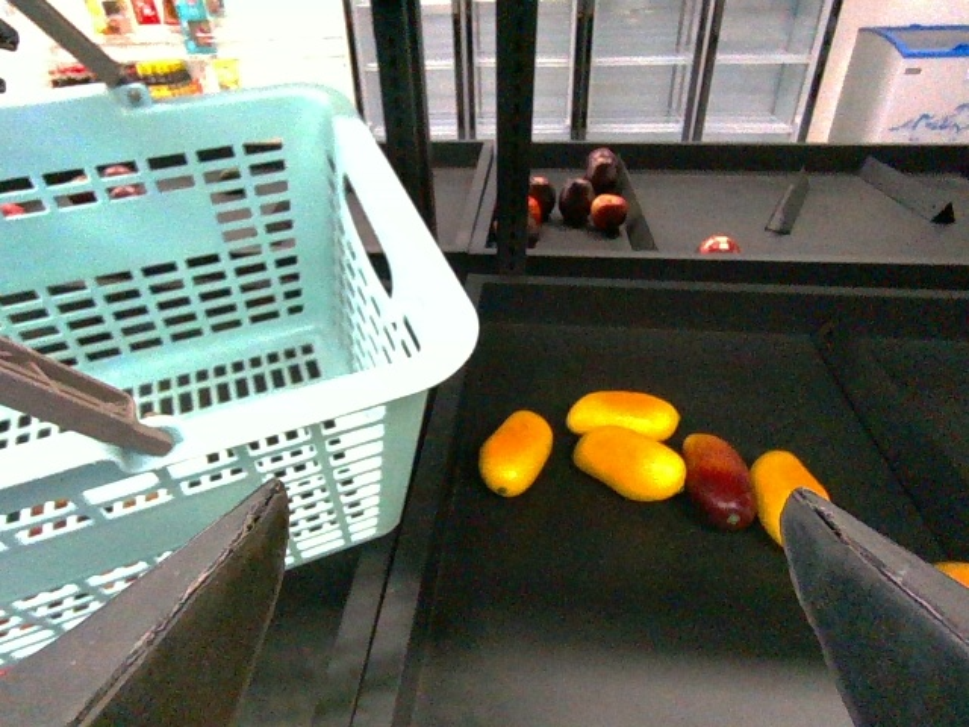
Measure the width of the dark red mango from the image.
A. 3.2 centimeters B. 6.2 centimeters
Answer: B
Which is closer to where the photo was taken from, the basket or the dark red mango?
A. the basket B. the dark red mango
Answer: A
